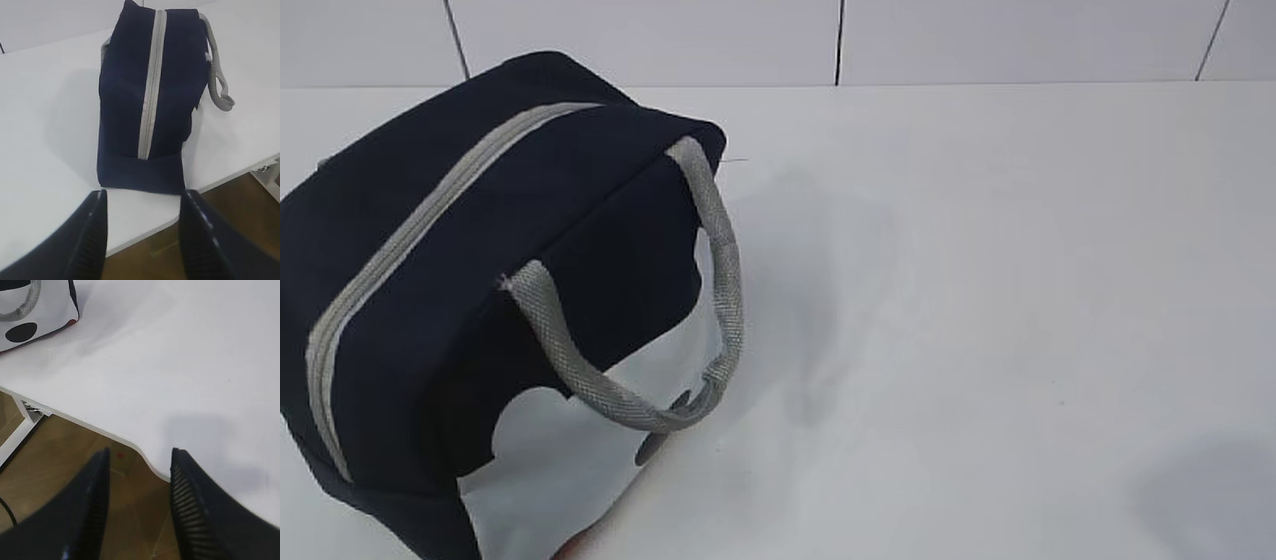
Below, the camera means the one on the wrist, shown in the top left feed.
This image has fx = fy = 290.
[request] Gripper aimed at the lunch bag at (150, 107), within 5 centimetres? (Y/N)
[reply] Y.
[request] if the hand moves 40 centimetres straight ahead, does it still fall short of the lunch bag at (150, 107)
(Y/N)
[reply] N.
